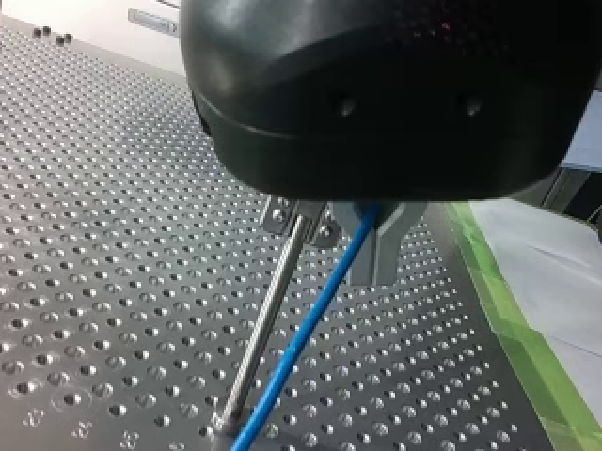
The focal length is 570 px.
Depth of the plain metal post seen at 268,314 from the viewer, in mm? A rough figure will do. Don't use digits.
two hundred forty-four millimetres
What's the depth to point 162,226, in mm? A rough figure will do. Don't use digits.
four hundred twenty-four millimetres
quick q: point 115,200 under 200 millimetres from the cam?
no
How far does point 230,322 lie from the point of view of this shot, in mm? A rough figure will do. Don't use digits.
three hundred forty-four millimetres
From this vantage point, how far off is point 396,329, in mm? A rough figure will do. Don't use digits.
three hundred ninety-seven millimetres
